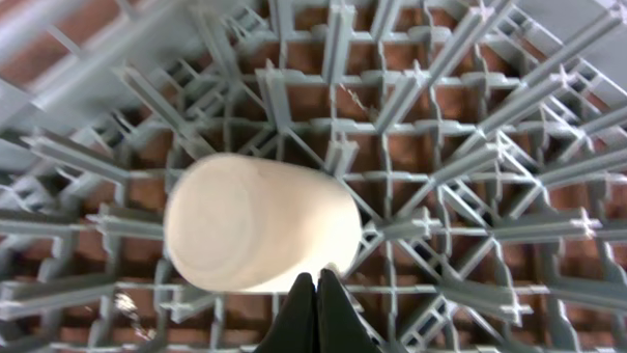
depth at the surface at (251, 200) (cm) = 13.4
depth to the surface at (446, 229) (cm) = 22.8
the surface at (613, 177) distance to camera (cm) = 23.6
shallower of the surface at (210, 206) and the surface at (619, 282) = surface at (210, 206)
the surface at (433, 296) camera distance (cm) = 22.4
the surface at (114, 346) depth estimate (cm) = 21.2
